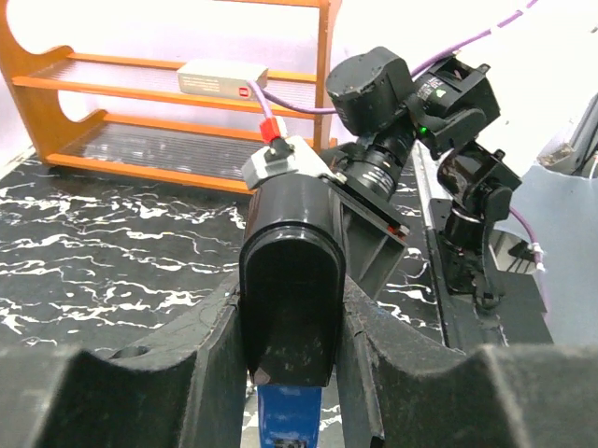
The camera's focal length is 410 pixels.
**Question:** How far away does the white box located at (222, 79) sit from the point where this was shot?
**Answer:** 0.552 m

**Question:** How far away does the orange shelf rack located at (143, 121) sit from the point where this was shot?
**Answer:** 0.808 m

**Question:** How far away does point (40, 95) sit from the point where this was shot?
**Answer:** 0.657 m

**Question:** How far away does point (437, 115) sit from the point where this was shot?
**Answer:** 0.391 m

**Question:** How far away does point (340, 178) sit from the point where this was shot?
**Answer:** 0.345 m

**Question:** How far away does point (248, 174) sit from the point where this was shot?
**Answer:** 0.372 m

